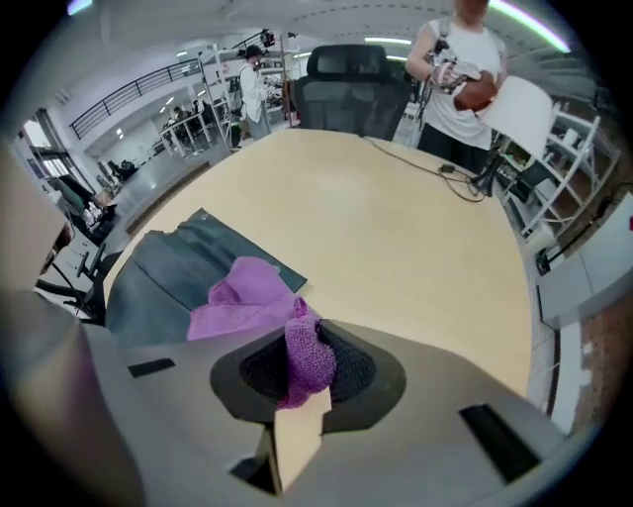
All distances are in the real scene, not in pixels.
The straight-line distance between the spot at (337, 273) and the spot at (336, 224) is 9.2 cm.
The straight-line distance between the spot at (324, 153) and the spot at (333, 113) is 35.7 cm.
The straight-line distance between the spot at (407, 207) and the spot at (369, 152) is 26.8 cm.
